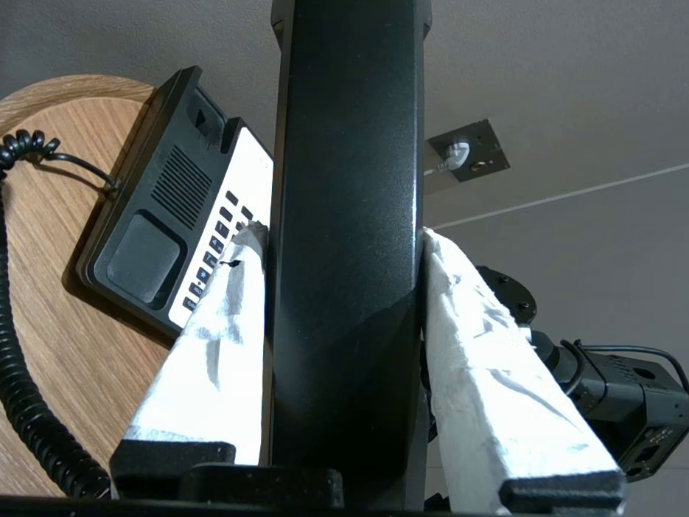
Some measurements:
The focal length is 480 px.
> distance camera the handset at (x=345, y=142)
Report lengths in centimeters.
10.5 cm.
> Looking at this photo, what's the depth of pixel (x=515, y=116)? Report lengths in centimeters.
69.1 cm.
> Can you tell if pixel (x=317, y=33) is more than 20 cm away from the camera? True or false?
False.
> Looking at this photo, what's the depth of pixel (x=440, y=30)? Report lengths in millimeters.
532 mm.
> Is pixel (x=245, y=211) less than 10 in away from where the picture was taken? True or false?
False.
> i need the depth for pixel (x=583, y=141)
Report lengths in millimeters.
761 mm.
